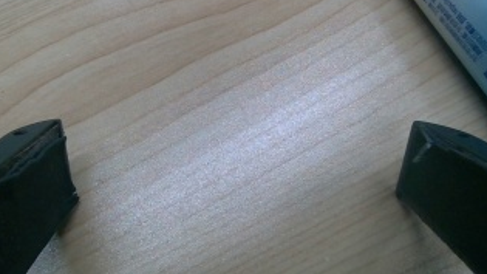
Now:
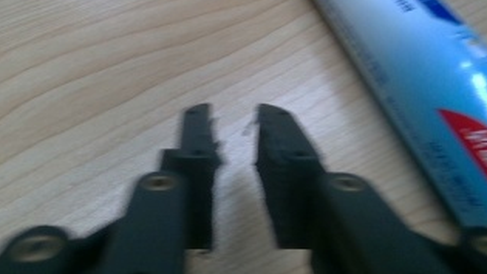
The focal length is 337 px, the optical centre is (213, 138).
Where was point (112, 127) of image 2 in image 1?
[143, 113]
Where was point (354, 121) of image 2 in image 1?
[438, 101]
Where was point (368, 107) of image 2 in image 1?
[454, 84]
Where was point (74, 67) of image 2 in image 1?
[98, 43]
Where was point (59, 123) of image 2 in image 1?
[82, 108]
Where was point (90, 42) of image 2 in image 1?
[115, 14]
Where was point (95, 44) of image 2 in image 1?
[121, 15]
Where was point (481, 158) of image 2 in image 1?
out of view
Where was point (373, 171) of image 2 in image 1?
hidden
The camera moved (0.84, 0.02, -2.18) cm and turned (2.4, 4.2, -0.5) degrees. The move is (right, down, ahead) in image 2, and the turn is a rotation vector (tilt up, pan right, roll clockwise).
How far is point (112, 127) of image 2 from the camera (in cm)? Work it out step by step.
In image 1: (143, 113)
Lens distortion: small
Corrected for the turn = (143, 113) rotated by (-2.4, -4.2, 0.5) degrees = (117, 126)
Parallax in x = 117 - 112 = 5 px, too small to triangulate
Estimated depth ≈ 12.8 cm
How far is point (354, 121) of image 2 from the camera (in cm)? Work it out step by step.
In image 1: (438, 101)
Lens distortion: small
Corrected for the turn = (438, 101) rotated by (-2.4, -4.2, 0.5) degrees = (403, 118)
Parallax in x = 403 - 354 = 49 px
Pixels from centre = 403 - 213 = 190 px
Depth = (focal length * move right - pixels from centre * move ahead) / parallax = (337 * 0.84 - 190 * (-2.18)) / 49 = (283.08 - (-414.2)) / 49 = 697.28 / 49 = 14.2 cm
